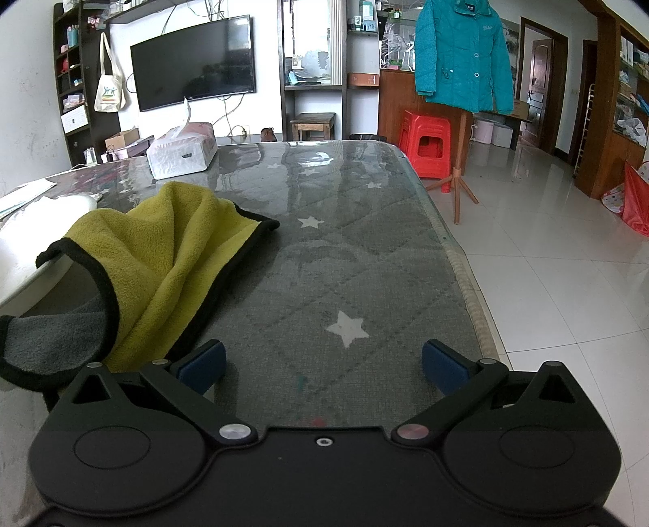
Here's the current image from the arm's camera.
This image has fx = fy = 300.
Input: what is distance between point x=295, y=39 and point x=97, y=138
Measure in feet. Return JSON.
Output: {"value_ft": 5.8}
Input: What's the depth of point x=373, y=78 in this frame? Measure in feet. Return JSON.
Output: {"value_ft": 5.5}
Input: Camera distance of point x=295, y=39? Measure in feet. Return JSON.
Output: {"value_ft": 4.8}
Input: what is distance of point x=375, y=199 to the camera
Measure in feet. Return JSON.
Output: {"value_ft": 1.0}
